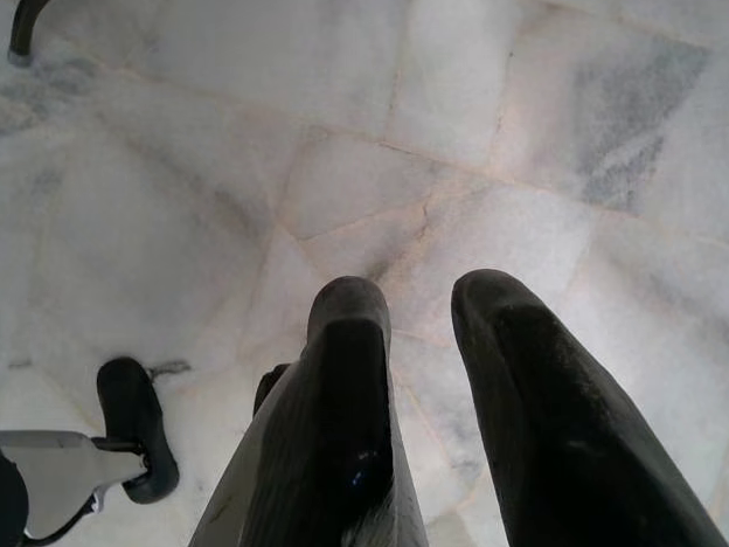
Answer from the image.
Question: So how far away from us is the point at 39,369 in this picture?
Answer: About 65.4cm

Question: Please tell me the depth of the point at 345,16 as seen from the camera.
Answer: About 65.3cm

Question: From the camera, how far is the point at 155,184?
Answer: About 65.4cm

Question: Camera distance of the point at 28,53?
Answer: About 63.5cm

Question: How far back from the lens is the point at 655,85?
Answer: About 64.5cm

Question: What depth would a depth sensor at the camera report for the point at 720,78?
Answer: About 64.2cm

